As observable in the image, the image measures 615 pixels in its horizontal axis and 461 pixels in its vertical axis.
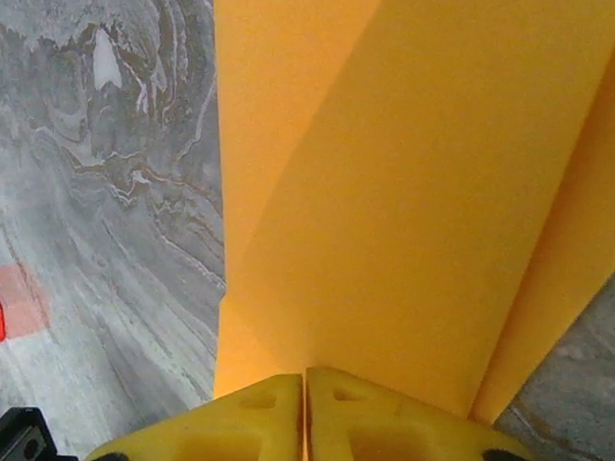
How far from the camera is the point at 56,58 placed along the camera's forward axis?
18.6 cm

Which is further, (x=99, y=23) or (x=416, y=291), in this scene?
(x=99, y=23)

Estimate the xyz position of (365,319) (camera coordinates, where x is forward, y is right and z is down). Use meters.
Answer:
(0.084, 0.009, 0.014)

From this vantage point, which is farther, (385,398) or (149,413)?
(149,413)

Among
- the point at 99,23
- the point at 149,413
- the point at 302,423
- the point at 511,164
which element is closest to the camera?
the point at 511,164

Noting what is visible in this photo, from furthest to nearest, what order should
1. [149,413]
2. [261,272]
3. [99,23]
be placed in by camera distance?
[149,413] > [99,23] > [261,272]

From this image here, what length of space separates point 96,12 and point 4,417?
0.136m

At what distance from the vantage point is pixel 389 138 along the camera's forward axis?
74 millimetres

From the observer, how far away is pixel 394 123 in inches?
2.86

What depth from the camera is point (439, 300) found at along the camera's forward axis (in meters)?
0.073

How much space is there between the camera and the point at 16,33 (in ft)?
0.728

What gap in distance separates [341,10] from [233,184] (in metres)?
0.044

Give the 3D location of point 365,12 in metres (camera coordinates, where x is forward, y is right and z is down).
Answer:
(0.073, 0.008, -0.031)

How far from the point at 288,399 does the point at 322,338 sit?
0.049 ft

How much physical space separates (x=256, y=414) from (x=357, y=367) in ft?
0.065

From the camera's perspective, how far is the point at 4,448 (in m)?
0.172

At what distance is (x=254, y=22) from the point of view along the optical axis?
9.2cm

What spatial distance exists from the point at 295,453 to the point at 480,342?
0.090 feet

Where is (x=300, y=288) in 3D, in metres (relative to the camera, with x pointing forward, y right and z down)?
(0.095, -0.001, 0.010)

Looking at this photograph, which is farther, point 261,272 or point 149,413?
point 149,413

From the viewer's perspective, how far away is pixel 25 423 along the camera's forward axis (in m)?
0.181

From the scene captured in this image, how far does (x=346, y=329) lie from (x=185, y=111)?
0.214ft

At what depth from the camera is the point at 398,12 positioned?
0.069m
